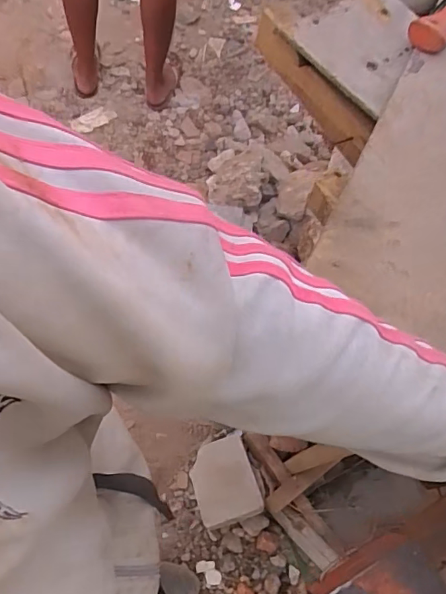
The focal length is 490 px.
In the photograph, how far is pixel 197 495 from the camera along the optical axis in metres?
1.24

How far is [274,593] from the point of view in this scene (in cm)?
118.7

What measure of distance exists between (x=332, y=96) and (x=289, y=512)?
3.282 ft

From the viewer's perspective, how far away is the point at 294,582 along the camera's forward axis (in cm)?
120.1

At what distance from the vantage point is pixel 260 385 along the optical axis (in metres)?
0.25

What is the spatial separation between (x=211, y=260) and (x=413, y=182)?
0.38m

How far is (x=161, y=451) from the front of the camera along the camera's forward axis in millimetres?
1329

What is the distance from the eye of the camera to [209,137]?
71.06 inches

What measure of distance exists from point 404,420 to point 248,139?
1.66 metres

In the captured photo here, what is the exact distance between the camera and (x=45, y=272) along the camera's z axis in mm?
171

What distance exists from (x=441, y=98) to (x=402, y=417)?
0.45 metres

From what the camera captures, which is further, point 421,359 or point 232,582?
point 232,582

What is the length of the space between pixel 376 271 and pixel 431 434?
224mm

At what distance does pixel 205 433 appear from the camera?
1.35m

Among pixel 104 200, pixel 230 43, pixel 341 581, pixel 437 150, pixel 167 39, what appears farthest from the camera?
pixel 230 43

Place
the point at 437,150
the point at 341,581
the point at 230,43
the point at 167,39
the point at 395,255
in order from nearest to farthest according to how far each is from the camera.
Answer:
the point at 341,581 < the point at 395,255 < the point at 437,150 < the point at 167,39 < the point at 230,43

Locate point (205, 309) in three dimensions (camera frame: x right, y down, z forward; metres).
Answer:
(-0.008, 0.007, 0.223)

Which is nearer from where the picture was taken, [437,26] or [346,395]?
[346,395]

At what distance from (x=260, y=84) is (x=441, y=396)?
1860 millimetres

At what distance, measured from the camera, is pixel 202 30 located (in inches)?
80.34

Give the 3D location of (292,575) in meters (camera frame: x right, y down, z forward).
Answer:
(0.178, 0.719, 1.206)

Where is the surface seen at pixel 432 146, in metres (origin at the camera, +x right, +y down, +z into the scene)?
(0.226, -0.160, 0.556)

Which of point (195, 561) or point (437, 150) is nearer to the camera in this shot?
point (437, 150)
